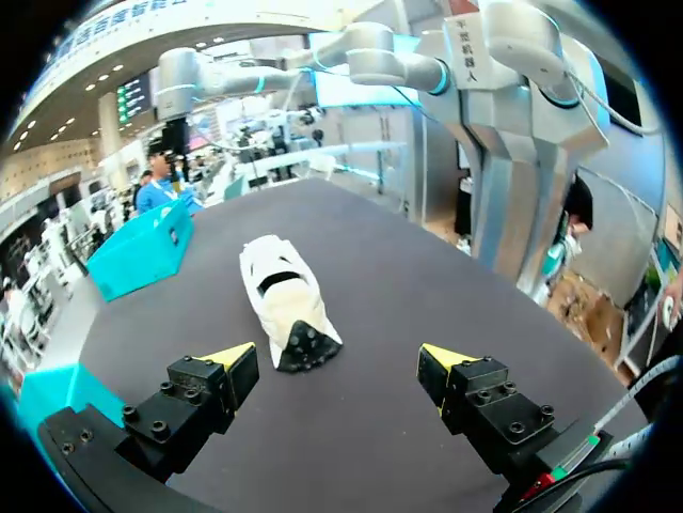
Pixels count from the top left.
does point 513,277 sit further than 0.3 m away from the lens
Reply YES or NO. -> YES
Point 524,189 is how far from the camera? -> 0.464 m
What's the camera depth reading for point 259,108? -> 4.889 m
